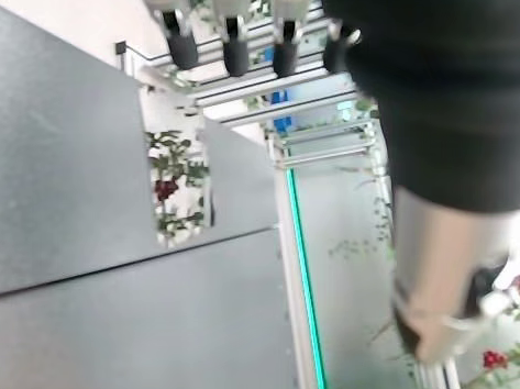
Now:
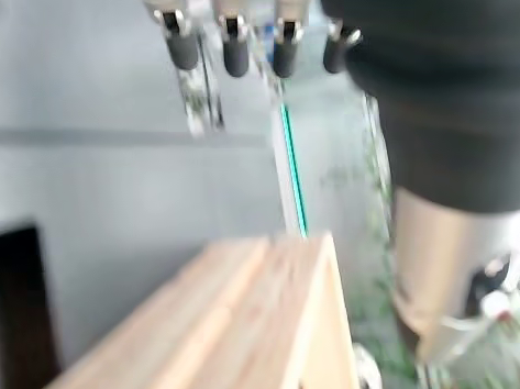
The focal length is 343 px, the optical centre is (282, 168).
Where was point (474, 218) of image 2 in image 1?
on the gripper
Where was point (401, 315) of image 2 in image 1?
on the gripper
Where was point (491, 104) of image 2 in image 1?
on the gripper
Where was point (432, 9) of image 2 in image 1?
on the gripper
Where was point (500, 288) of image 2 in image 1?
on the gripper
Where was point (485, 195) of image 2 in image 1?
on the gripper
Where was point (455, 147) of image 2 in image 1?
on the gripper
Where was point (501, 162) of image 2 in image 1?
on the gripper
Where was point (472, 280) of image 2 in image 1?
on the gripper
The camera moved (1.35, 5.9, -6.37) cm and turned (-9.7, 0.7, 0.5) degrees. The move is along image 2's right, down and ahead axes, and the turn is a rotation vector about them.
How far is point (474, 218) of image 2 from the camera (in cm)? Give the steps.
Match in image 1: it moves with the camera, so can't triangulate
Depth ≈ 8.1 cm
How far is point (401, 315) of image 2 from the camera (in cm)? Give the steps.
Match in image 1: it moves with the camera, so can't triangulate
Depth ≈ 11.7 cm
